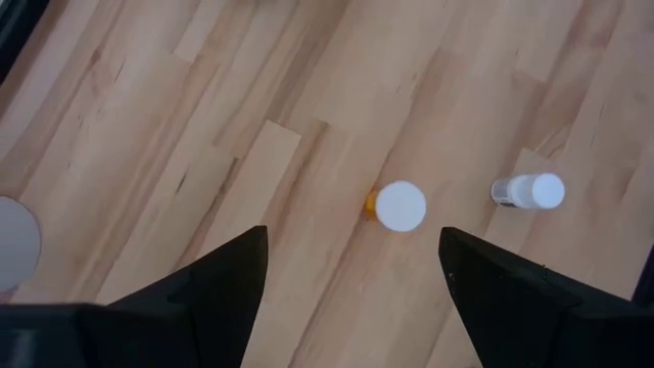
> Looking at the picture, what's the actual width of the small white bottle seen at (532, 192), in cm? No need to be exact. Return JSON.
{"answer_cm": 3}
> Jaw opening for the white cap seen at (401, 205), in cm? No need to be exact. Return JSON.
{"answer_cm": 5}
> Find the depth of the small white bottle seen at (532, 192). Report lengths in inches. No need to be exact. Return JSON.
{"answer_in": 12}
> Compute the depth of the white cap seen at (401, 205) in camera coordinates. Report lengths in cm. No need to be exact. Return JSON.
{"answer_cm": 29}
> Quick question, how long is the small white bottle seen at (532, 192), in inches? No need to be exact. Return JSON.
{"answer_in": 3}
